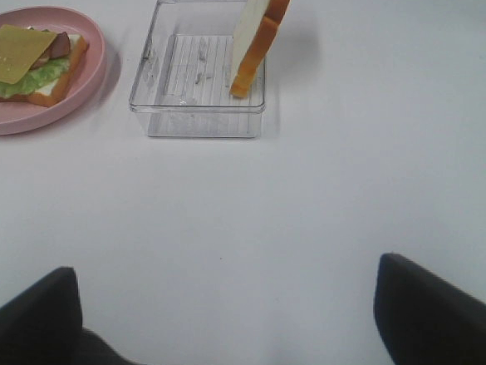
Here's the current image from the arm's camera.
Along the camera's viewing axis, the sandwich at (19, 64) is 17.9 in out.
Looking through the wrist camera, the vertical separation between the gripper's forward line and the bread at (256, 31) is 2.6 in up.
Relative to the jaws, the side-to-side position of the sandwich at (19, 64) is 8.3 in left.
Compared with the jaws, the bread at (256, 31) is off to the right.
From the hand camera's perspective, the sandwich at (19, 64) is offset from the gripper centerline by 1.1 in up.
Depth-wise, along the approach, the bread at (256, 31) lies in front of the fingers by 12.2 in.
